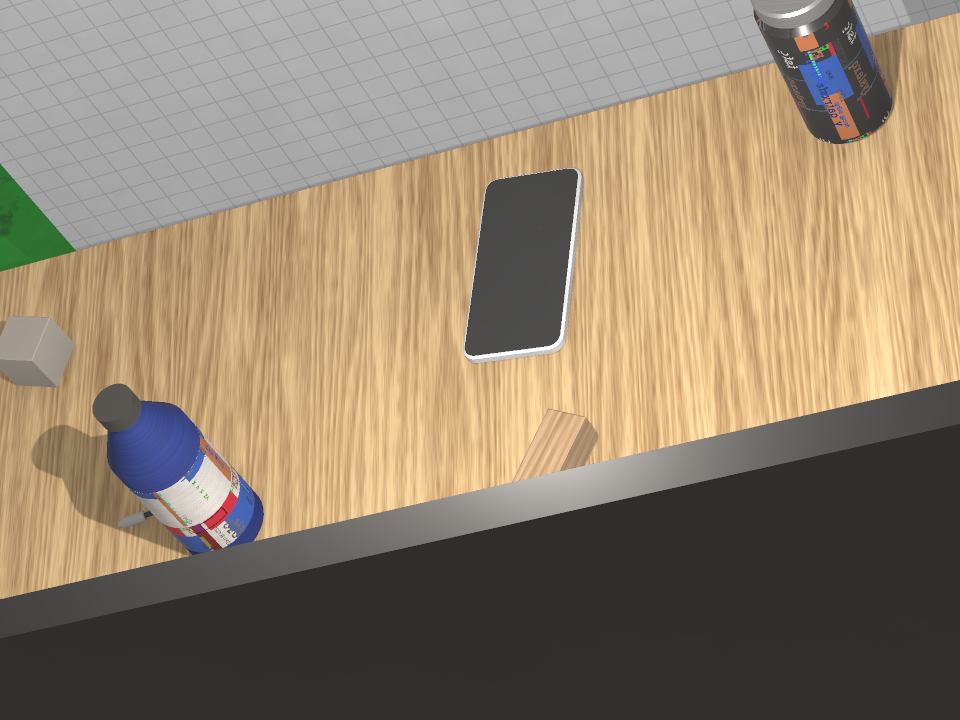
The phone seen at 524,266 and the cube seen at 34,351 sit about 0.38 metres from each other.
The segment joining the bottle seen at 177,472 and the plug seen at 134,519 has a length of 0.14 metres.
The estimated depth of the bottle seen at 177,472 from the camera is 1.85 metres.
The z-distance from the camera to the cube seen at 34,351 is 2.06 metres.
Of the surface at 693,649 and the phone seen at 524,266, nearest the camera position is the surface at 693,649.
In this image, the depth of the surface at 61,378 is roughly 2.09 metres.
The camera is separated from the plug seen at 134,519 by 1.97 metres.
From where the picture was taken, the surface at 783,494 is about 1.09 metres away.
